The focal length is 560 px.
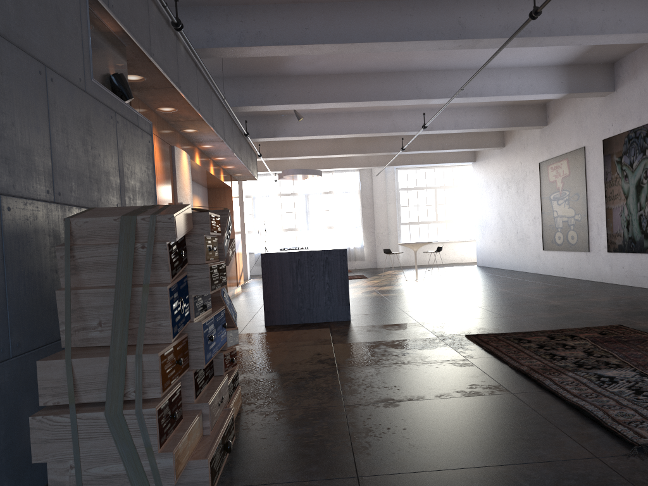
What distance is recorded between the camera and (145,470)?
2.11 meters

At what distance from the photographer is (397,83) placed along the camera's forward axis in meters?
9.77

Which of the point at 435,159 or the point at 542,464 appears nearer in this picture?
the point at 542,464

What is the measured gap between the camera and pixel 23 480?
7.93 ft

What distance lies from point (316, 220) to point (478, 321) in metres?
14.7

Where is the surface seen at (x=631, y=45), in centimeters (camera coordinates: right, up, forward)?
(458, 339, 905)

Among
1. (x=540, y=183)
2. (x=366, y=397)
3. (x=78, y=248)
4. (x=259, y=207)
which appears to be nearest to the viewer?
(x=78, y=248)

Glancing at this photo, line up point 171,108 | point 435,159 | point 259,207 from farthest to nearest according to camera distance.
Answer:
point 259,207 > point 435,159 > point 171,108

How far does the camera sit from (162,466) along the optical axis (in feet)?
6.92

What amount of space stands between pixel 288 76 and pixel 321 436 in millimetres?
7817

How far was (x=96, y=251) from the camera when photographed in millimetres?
2377

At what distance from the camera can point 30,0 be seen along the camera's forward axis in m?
2.72

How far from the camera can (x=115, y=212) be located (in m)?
2.52

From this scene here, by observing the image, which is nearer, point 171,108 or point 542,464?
point 542,464

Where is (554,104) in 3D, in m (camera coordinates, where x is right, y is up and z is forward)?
(4.60, 3.35, 12.48)

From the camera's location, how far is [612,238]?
34.0 feet

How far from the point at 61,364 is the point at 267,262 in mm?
5244

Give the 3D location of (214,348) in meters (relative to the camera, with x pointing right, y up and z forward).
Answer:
(-0.71, -0.50, 2.99)

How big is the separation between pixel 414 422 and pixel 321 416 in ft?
1.91

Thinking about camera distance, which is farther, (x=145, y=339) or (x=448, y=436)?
(x=448, y=436)

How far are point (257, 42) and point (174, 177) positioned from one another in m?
2.05

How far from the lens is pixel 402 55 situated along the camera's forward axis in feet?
29.3

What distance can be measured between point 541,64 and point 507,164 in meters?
5.99
